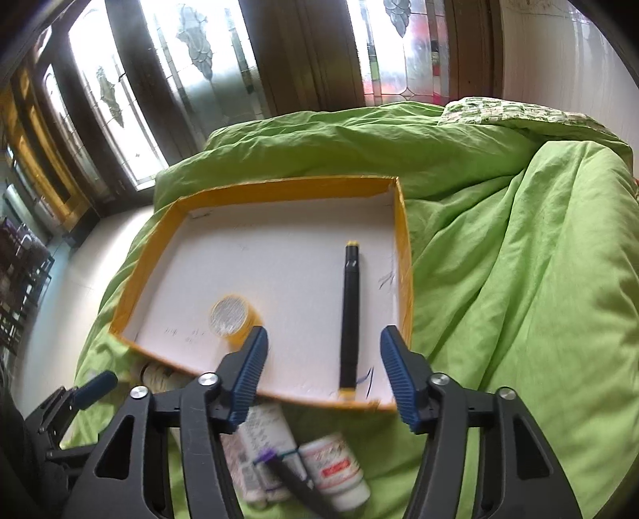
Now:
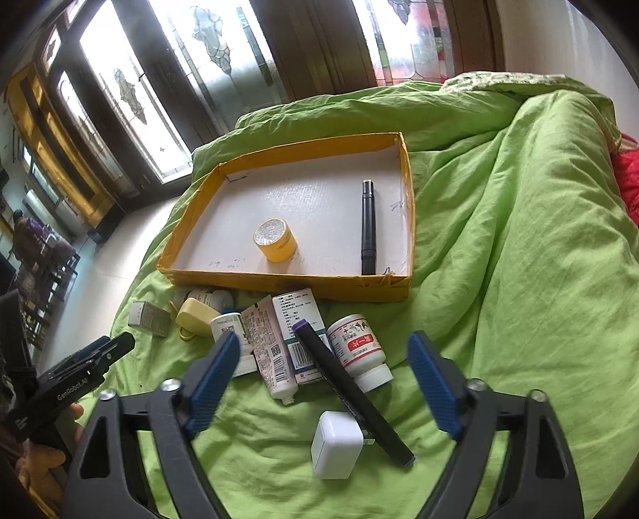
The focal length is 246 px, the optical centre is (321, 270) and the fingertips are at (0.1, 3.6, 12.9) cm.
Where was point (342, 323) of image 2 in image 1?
[316, 449]
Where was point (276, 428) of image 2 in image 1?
out of view
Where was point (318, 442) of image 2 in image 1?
out of view
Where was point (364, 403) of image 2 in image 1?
[335, 517]
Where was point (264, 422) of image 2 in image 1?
out of view
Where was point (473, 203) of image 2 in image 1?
[478, 282]
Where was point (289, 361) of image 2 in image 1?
[258, 477]
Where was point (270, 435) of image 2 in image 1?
out of view
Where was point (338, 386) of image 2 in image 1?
[309, 506]
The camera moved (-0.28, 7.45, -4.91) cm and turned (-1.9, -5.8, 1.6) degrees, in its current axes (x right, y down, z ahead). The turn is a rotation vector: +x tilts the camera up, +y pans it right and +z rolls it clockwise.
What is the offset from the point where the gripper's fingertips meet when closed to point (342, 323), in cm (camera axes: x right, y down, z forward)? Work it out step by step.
Same point in image 1: (316, 449)
Lens distortion: too large to triangulate
Depth ~ 18.7 cm
Right of the camera = (x - centre x) * depth / focal length = (342 - 321) * 18.7 / 246 = 1.6 cm
Down from the camera = (y - centre y) * depth / focal length = (323 - 270) * 18.7 / 246 = 4.0 cm
From the fingertips = (right, down, depth) - fingertips = (1.6, 4.0, 18.7) - (0.1, 3.6, 12.9) = (1.5, 0.4, 5.8) cm
Between the fingers? no
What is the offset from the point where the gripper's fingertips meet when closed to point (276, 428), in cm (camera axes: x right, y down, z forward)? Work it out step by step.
Same point in image 1: out of view, so can't triangulate
Depth ~ 16.6 cm
Right of the camera ~ -3.6 cm
Down from the camera ~ 12.7 cm
From the fingertips = (right, down, depth) - fingertips = (-3.6, 12.7, 16.6) - (0.1, 3.6, 12.9) = (-3.7, 9.1, 3.7) cm
Between the fingers? no
